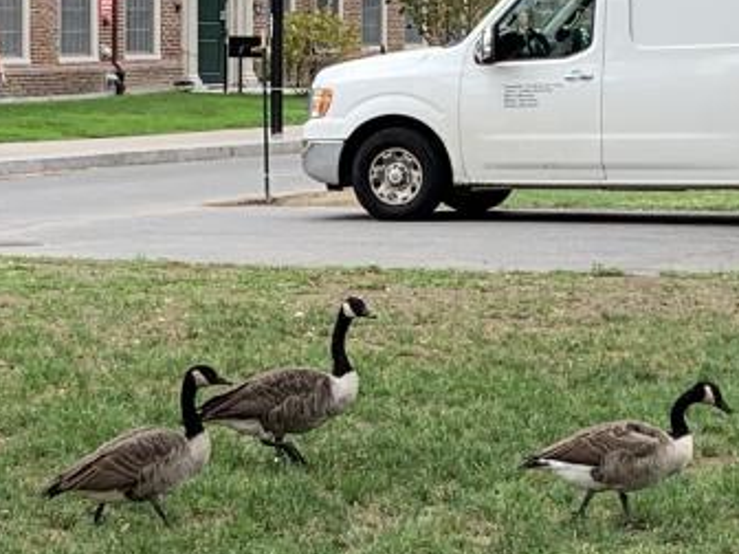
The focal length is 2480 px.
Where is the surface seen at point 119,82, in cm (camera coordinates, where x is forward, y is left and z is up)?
(4346, 439, 342)

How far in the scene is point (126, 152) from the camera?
3024 centimetres

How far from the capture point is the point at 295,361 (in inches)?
448

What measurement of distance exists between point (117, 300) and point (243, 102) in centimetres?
2894

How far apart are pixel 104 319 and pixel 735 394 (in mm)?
3709

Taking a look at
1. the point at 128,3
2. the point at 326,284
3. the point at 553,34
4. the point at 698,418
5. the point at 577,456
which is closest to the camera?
the point at 577,456

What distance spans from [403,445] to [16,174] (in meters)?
18.9

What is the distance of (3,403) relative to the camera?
10251 millimetres

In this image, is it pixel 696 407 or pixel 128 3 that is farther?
pixel 128 3

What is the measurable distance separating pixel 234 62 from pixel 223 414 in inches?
1515

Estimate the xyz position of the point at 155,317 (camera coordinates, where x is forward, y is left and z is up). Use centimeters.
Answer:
(1299, 112, -21)

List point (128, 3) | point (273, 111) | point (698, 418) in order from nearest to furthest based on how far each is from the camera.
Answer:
point (698, 418)
point (273, 111)
point (128, 3)

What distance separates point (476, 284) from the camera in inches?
580

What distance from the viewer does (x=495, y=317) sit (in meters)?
13.1

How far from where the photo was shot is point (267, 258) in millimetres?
17205

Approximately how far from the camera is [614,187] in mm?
20537

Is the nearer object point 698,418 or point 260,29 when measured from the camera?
point 698,418

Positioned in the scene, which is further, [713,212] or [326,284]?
[713,212]

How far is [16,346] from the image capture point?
466 inches

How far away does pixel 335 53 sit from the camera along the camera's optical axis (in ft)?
148

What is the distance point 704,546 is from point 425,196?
517 inches

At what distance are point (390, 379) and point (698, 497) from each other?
272cm

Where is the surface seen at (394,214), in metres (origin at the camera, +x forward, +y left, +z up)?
(21.00, -0.21, 0.53)
